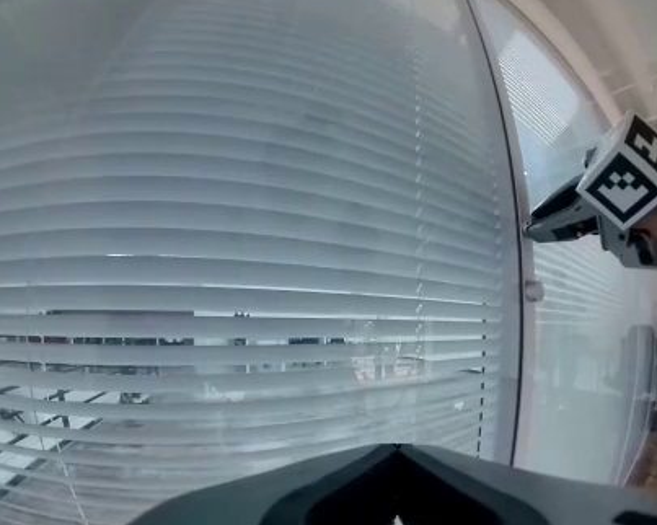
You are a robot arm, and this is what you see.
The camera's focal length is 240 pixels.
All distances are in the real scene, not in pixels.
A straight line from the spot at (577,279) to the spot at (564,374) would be 8.6in long.
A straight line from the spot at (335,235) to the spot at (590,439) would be 33.1in long.
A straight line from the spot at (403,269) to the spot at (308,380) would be 6.0in long.
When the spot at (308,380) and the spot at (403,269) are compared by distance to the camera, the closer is the spot at (308,380).
